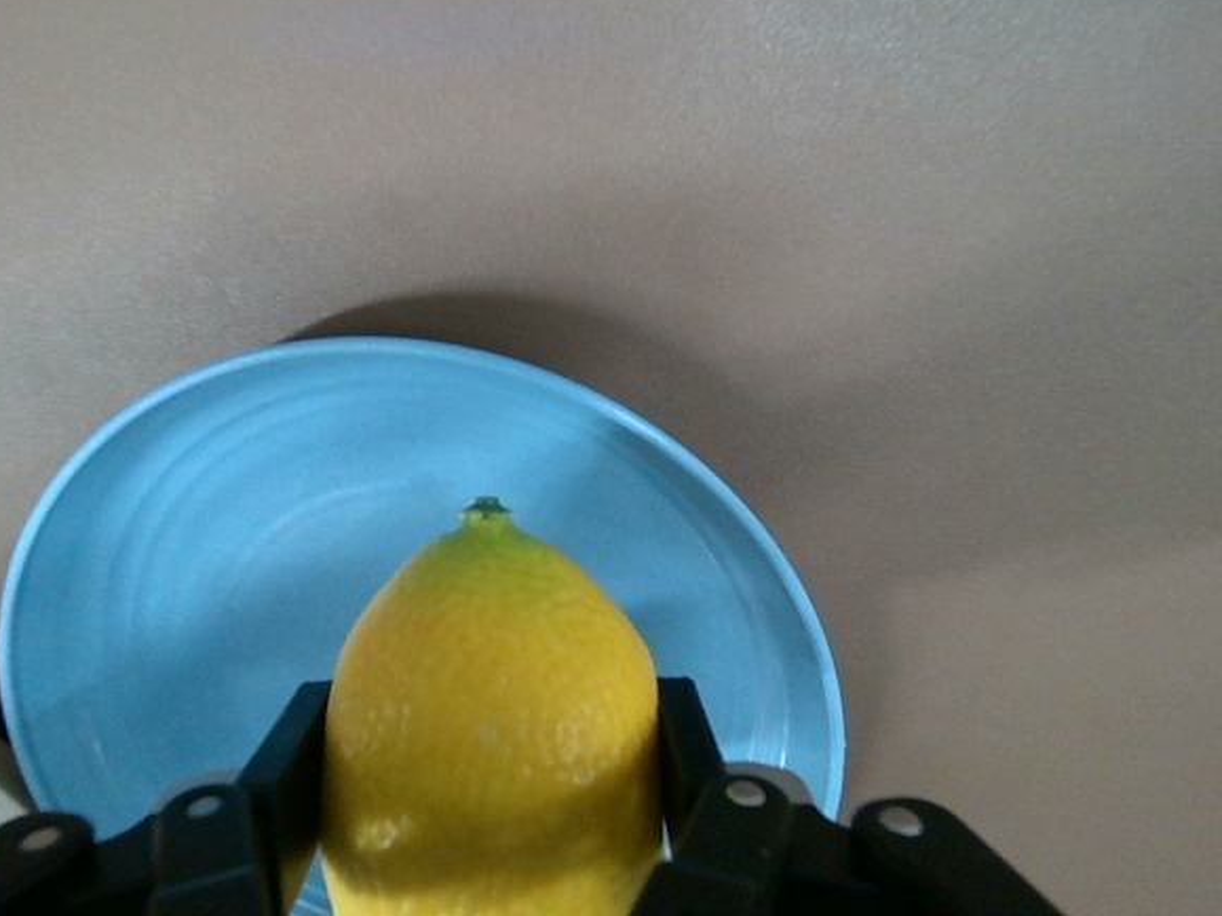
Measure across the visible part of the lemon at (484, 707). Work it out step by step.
True size ≈ 5.7 cm
Endpoints: (328, 707), (657, 707)
Apparent size = 657 − 328 = 329 px
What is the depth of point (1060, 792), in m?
0.21
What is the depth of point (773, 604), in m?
0.18
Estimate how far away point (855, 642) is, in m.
0.21
